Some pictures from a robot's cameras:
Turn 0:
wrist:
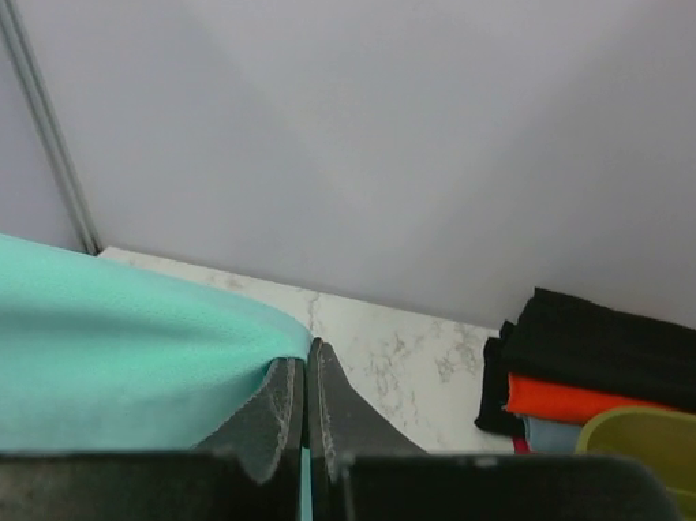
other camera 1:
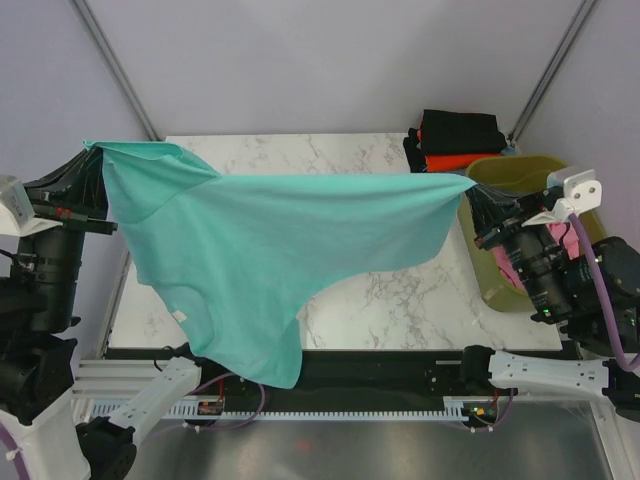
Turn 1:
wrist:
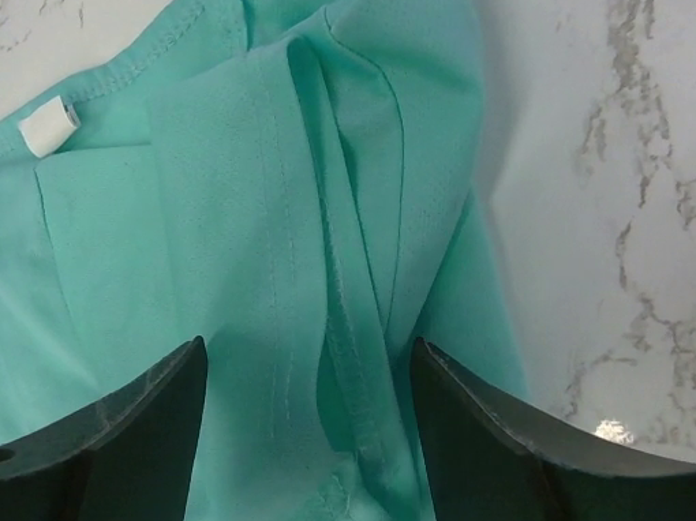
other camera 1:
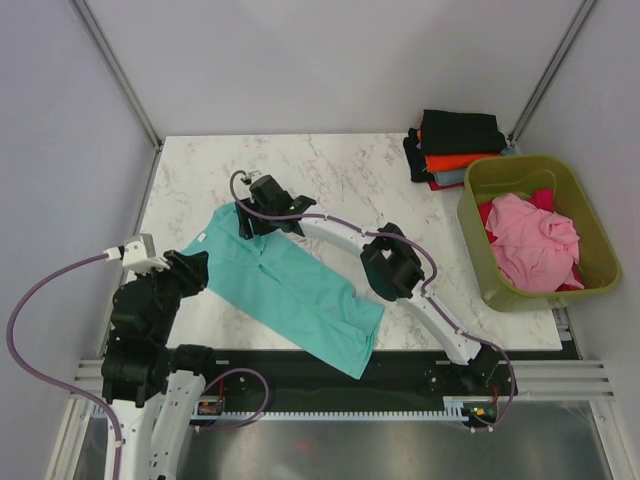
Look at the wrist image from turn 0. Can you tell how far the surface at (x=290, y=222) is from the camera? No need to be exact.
The depth at the surface at (x=290, y=222) is 90cm.

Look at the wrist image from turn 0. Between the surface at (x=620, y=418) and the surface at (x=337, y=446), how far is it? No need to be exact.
The surface at (x=337, y=446) and the surface at (x=620, y=418) sit about 52cm from each other.

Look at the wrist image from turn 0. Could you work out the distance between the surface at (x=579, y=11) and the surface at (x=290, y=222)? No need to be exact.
From the surface at (x=579, y=11) to the surface at (x=290, y=222) it is 51cm.

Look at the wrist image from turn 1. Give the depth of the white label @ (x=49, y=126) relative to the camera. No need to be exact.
Relative to the camera, the white label @ (x=49, y=126) sits at a depth of 19cm.

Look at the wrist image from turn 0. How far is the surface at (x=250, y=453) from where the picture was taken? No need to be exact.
The depth at the surface at (x=250, y=453) is 7cm.

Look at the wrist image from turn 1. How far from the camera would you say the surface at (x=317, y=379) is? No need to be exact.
The image puts the surface at (x=317, y=379) at a depth of 15cm.

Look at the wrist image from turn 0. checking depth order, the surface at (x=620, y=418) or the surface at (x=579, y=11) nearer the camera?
Of the surface at (x=620, y=418) and the surface at (x=579, y=11), the one in front from the camera's view is the surface at (x=620, y=418).

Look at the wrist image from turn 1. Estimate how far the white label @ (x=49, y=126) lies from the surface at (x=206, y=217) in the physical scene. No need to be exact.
The segment joining the surface at (x=206, y=217) and the white label @ (x=49, y=126) has a length of 9cm.

